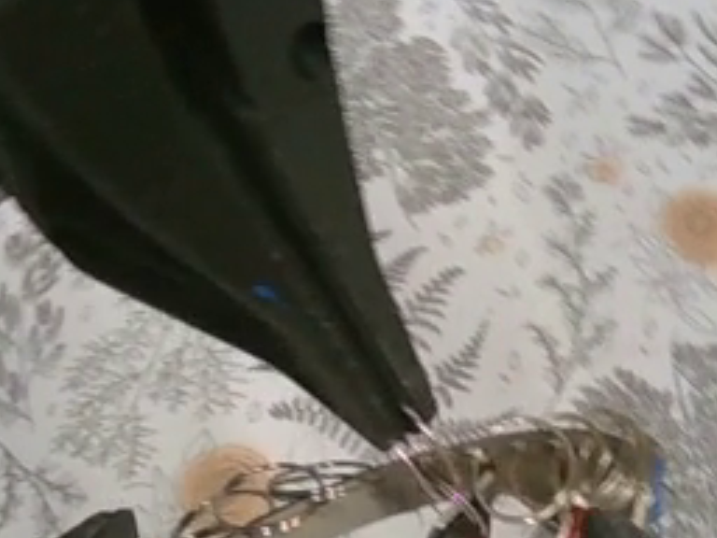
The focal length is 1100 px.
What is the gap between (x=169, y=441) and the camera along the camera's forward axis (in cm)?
44.0

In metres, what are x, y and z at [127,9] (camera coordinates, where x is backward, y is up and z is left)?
(-0.145, 0.033, 0.030)

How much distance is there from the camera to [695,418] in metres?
0.436

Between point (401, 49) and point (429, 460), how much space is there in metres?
0.370

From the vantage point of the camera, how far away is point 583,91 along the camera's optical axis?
0.537m

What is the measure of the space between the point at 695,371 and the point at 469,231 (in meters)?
0.115

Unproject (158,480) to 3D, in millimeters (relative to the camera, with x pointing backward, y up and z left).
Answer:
(-431, -84, 79)

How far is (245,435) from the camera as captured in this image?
44.0cm

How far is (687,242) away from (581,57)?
11.7cm

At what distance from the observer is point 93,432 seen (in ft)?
1.455

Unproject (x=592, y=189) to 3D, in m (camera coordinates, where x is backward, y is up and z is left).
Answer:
(-0.504, 0.035, -0.106)

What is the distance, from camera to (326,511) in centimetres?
22.0

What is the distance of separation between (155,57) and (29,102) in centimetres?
1.9

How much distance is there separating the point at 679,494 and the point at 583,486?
201 mm

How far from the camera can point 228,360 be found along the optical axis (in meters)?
0.461

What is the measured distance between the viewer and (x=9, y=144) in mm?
160

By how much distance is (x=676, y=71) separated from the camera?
1.776 feet
